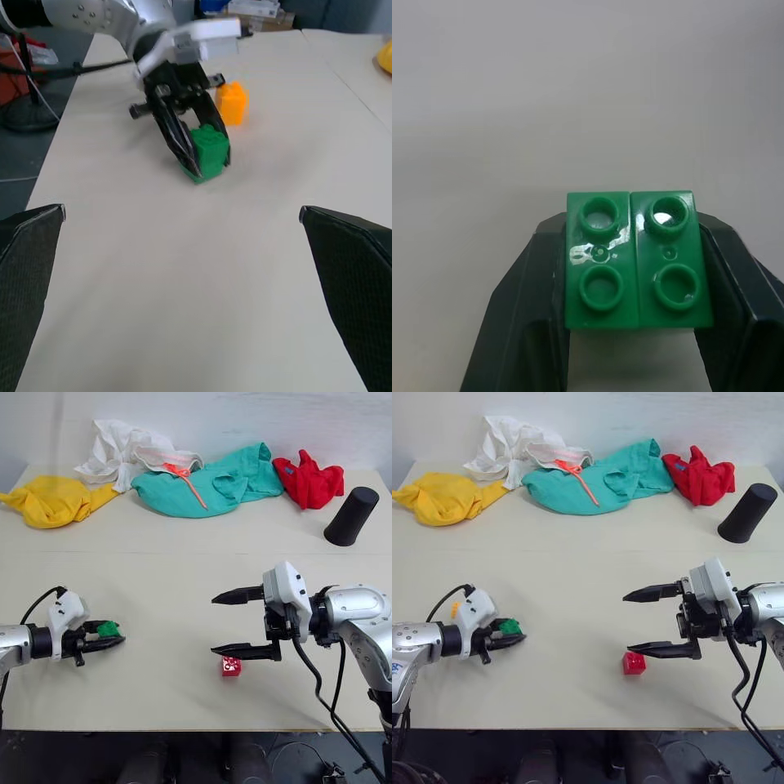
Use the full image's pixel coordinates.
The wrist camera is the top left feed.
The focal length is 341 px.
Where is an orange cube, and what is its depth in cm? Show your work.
Position in the image: (233, 102)
Opposite edges: (232, 82), (232, 125)
Size in the image = 125 - 82 = 43 px
Real size: about 4.9 cm
Distance from the camera = focal length * real size / size in the image = 341 * 4.9 / 43 = 38.9 cm
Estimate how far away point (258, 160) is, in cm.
34.6
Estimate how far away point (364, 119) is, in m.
0.42
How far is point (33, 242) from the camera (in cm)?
7.8
